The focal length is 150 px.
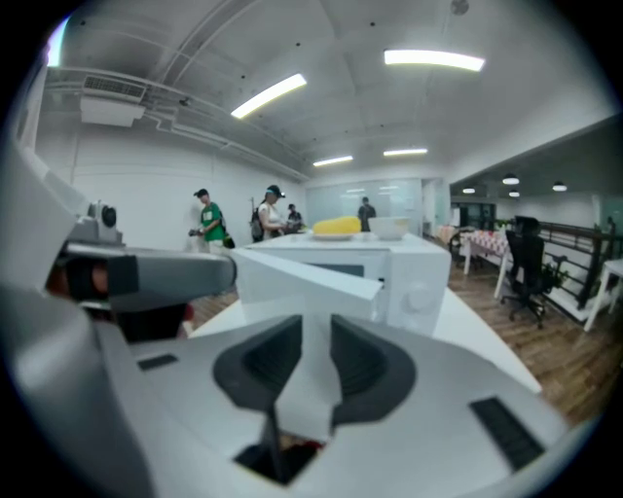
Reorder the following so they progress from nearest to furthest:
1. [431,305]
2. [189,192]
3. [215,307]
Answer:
[431,305] → [215,307] → [189,192]

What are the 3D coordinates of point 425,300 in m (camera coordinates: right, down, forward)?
(0.183, 0.092, 0.200)

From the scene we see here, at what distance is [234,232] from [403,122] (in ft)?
17.657

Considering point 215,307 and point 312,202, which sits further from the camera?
point 312,202

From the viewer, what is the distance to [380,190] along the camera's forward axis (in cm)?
460.0

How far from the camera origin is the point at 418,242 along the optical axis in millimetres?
260

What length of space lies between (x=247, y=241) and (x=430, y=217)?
226.46 inches

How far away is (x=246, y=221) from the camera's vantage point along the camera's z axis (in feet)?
11.598

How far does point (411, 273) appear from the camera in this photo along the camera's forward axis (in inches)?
8.12

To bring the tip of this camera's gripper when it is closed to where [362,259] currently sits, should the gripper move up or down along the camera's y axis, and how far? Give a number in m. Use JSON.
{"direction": "up", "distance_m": 0.026}

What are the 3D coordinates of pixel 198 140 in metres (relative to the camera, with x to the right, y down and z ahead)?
(-2.411, -2.154, 2.154)

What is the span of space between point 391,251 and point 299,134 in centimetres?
501.9

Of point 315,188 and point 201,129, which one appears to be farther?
point 315,188

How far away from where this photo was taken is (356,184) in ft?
16.086

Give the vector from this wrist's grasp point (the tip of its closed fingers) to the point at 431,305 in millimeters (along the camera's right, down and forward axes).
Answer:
(202, 49, 90)

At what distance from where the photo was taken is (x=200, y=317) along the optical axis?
139.4cm

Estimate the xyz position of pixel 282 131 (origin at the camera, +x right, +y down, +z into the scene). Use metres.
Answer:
(-0.941, -3.302, 3.605)

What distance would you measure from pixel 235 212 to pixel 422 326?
3.786 m

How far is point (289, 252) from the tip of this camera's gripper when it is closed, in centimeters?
21.5

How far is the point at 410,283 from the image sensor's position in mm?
208

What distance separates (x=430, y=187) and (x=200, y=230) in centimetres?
646.0

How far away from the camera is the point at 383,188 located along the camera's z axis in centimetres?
454.8

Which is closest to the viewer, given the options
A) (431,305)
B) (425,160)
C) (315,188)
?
(431,305)

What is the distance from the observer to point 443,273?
0.184m

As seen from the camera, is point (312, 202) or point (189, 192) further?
point (312, 202)

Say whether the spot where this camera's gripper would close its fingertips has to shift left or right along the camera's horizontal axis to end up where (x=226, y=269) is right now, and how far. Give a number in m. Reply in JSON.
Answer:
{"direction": "left", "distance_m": 0.054}

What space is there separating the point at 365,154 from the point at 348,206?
2015 millimetres
